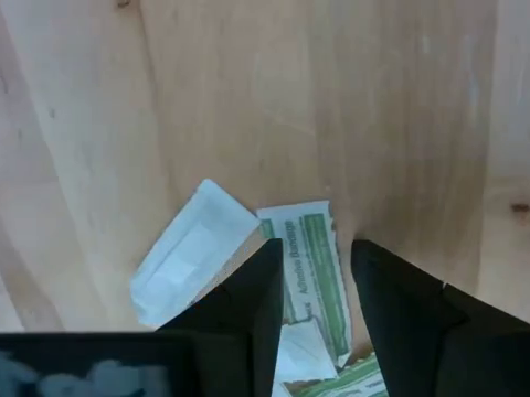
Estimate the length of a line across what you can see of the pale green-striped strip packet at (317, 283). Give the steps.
Physical size ≈ 1.6 cm
Endpoints: (285, 291), (342, 278)
Size in the image = √((342 − 285)² + (291 − 278)²) = 58 px
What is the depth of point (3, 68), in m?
0.086
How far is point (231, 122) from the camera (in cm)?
8.1
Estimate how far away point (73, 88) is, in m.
0.084
